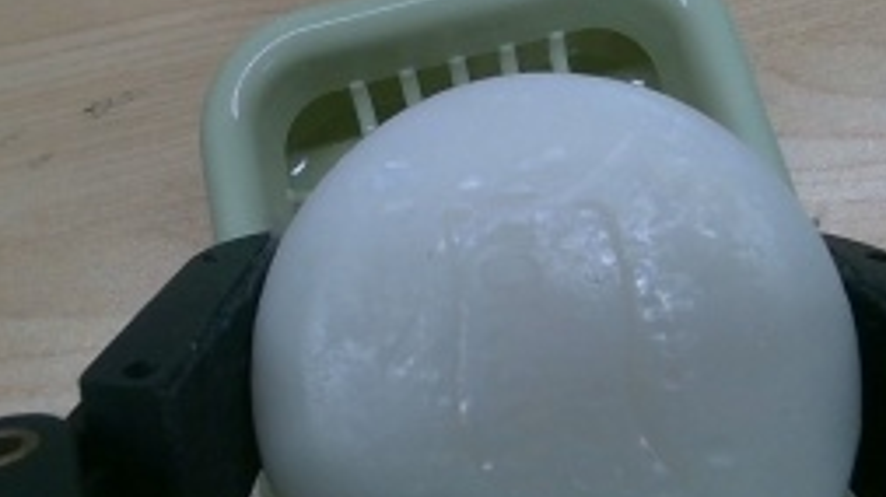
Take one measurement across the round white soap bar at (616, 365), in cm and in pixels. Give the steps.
Real size ~ 6.1 cm
Opposite edges: (257, 365), (856, 365)
Size in pixels = 856 - 257 = 599 px
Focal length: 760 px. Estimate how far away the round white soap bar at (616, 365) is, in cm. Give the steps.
Depth = focal length * real size / size in pixels = 760 * 6.1 / 599 = 7.7 cm
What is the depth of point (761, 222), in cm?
7.6
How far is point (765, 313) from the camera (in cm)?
7.3
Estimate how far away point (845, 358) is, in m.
0.077
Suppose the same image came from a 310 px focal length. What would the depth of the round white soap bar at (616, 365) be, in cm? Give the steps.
Depth = focal length * real size / size in pixels = 310 * 6.1 / 599 = 3.2 cm
